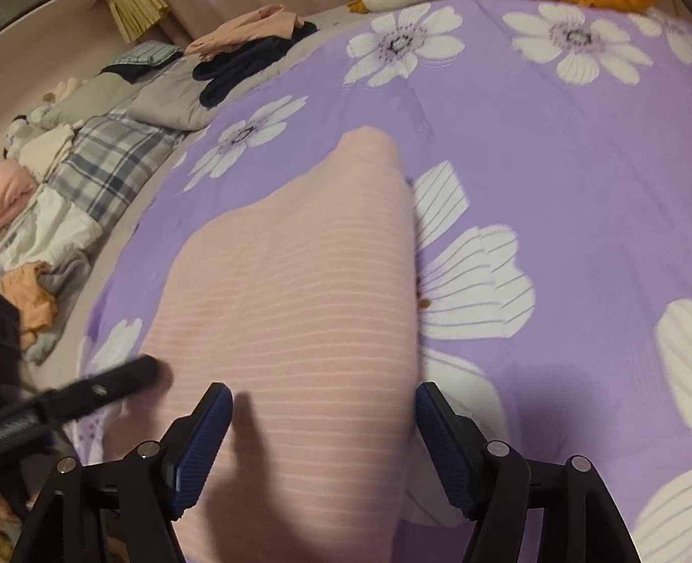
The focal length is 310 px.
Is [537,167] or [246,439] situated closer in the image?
[246,439]

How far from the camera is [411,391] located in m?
0.11

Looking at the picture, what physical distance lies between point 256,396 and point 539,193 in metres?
0.20

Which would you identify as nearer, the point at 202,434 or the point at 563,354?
the point at 202,434

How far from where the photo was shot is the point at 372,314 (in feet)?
0.40

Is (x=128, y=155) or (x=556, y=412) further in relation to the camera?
(x=128, y=155)

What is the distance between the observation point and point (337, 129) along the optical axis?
0.34m

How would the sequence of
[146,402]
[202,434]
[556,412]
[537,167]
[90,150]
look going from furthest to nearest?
[90,150] → [537,167] → [146,402] → [556,412] → [202,434]

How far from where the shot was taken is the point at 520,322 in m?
0.13

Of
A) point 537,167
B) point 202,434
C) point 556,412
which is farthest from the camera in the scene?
point 537,167

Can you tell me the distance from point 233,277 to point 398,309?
10.1 cm

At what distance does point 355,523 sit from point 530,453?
0.243ft

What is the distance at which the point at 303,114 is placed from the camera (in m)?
0.43

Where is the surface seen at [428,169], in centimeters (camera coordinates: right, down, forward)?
(6.2, -8.4, 21.8)

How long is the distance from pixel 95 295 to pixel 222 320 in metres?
0.46

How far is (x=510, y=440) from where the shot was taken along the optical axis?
102 millimetres

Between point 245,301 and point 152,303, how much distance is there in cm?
21.2

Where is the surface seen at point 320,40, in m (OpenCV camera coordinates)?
(-0.044, -0.516, 0.517)

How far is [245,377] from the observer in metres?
0.13

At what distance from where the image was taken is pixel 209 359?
14.7 centimetres

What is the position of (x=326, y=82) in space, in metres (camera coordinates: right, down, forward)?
(-0.029, -0.363, 0.483)

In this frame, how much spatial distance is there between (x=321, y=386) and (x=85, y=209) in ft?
2.59

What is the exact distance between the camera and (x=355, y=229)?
14.7 centimetres
